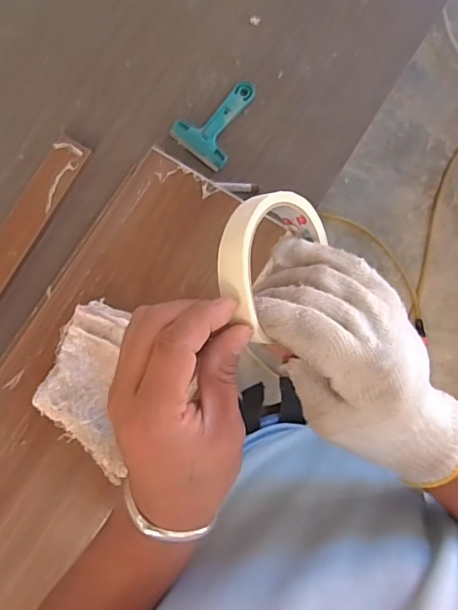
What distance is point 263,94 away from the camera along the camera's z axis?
749mm

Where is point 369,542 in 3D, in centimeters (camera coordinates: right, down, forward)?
(8.8, 14.9, 32.7)

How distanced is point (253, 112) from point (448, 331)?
91.8cm

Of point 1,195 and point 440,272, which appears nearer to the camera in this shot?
point 1,195

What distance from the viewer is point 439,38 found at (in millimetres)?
1379

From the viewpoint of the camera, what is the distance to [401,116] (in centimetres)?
138.4

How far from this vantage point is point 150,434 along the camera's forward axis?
0.242 metres

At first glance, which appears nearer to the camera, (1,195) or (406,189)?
(1,195)

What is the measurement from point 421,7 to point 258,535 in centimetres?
81.5

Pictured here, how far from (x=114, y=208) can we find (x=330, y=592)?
0.510 metres

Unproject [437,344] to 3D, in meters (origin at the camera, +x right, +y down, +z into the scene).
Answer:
(0.573, 0.103, 1.385)

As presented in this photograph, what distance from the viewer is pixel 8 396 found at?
63.2 cm

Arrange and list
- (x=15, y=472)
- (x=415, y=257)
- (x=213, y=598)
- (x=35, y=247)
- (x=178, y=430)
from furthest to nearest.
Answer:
(x=415, y=257) → (x=35, y=247) → (x=15, y=472) → (x=213, y=598) → (x=178, y=430)

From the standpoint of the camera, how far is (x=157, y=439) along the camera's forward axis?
243 mm

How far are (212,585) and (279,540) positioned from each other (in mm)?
52

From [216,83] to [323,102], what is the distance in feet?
0.562

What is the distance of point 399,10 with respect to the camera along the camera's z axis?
0.760 metres

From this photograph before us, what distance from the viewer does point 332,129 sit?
741 mm

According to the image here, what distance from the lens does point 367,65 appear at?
753mm

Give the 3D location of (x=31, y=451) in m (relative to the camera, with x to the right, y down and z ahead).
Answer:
(-0.253, 0.184, 0.628)

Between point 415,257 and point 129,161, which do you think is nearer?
point 129,161

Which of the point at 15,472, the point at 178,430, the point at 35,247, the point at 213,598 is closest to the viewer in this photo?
the point at 178,430

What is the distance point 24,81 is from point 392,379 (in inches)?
30.20
